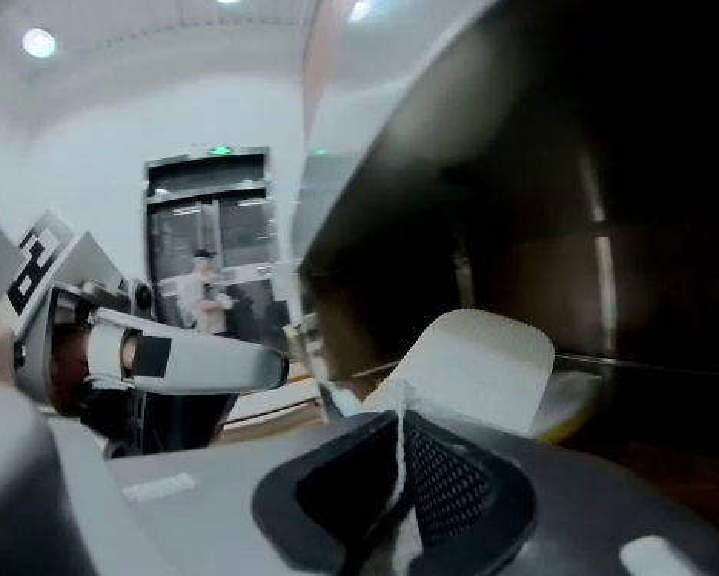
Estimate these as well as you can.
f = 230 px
Q1. In this picture, how far from the camera is point (218, 142)? No need to be exact.
A1. 308 cm

Q2. please estimate depth for point (266, 311)
No need to be exact.
A2. 343 cm

Q3. How distant is point (241, 320) from point (586, 334)? No need to be exact.
A3. 371 cm

Q4. Judging by depth only, is point (586, 334) nearer to the viewer than point (229, 192)?
A4. yes

Q5. Please compare point (360, 349) and point (218, 149) and say which is nearer to the camera.
A5. point (360, 349)

Q6. What distance is point (241, 320) from the camera at? No need to be exact.
A6. 332 cm

Q7. Distance between point (218, 149) and point (266, 311) please
No need to be exact.
A7. 250 cm

